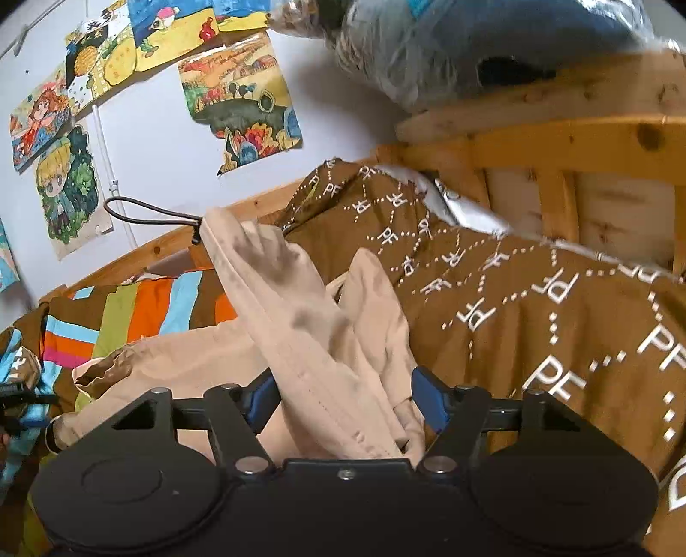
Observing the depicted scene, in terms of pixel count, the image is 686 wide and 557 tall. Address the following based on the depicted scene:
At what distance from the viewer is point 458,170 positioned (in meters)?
0.500

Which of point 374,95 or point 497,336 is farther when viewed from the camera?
point 374,95

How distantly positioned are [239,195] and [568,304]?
782mm

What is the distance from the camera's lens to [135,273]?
712mm

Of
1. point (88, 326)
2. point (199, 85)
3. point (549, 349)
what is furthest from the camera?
point (199, 85)

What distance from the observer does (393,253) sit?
0.469 metres

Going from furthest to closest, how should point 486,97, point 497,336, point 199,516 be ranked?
point 486,97, point 497,336, point 199,516

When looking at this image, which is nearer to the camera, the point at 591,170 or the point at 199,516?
the point at 199,516

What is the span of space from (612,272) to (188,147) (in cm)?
88.7

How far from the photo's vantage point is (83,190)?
2.160 feet

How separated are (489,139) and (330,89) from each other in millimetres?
527

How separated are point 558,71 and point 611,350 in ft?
1.003

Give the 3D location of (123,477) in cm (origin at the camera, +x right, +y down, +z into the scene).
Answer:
(-4.3, 3.5, 4.2)

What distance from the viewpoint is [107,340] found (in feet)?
1.778

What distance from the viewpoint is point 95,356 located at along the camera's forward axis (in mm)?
502

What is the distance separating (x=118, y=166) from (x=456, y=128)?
0.850m

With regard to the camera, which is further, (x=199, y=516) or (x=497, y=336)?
(x=497, y=336)

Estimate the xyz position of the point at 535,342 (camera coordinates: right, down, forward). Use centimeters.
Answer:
(12.0, 3.0, 17.9)

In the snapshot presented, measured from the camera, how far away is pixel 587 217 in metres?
0.295

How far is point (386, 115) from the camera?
0.765 meters

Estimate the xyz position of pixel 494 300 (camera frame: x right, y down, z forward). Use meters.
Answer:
(0.116, 0.004, 0.236)

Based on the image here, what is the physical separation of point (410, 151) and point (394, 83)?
0.214 metres

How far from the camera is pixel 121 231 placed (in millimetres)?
730
